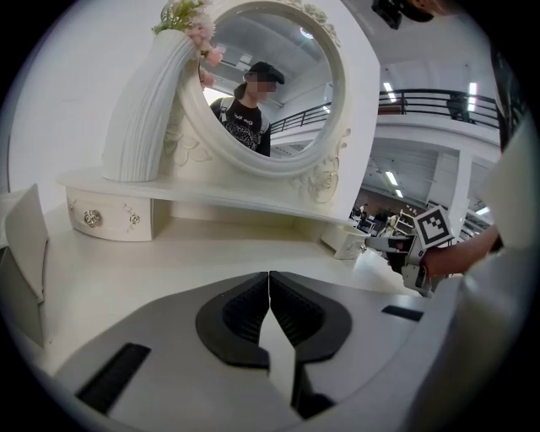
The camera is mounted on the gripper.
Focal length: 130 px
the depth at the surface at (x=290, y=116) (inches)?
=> That's 126.1 inches.
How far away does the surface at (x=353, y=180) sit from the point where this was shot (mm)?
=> The depth is 536 millimetres.
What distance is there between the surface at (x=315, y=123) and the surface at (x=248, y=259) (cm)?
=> It's about 361.8 centimetres.
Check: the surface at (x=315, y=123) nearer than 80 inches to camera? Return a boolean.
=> false
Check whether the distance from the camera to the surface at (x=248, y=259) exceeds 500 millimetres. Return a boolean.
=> false
